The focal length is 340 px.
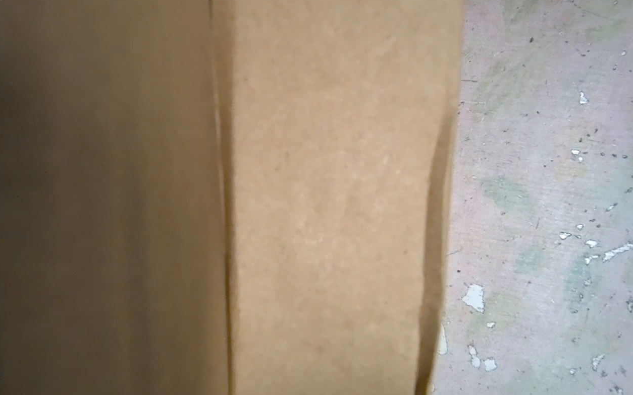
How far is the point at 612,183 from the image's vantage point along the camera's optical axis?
0.666ft

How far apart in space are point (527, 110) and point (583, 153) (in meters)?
0.041

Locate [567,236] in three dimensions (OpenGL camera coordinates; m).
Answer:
(0.156, -0.023, -0.206)

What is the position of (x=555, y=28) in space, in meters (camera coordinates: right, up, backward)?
(0.145, 0.095, -0.210)

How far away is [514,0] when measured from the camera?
214 mm

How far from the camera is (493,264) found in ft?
0.698

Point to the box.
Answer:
[323,154]

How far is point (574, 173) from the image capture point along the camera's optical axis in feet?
0.677

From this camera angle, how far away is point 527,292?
0.685 feet

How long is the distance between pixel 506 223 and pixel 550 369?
0.090 metres

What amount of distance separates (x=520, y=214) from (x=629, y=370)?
11.0cm

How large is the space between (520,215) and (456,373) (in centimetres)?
10.4

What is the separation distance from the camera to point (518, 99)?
0.212 metres

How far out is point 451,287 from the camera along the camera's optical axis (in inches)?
8.52

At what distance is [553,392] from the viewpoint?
20.5cm
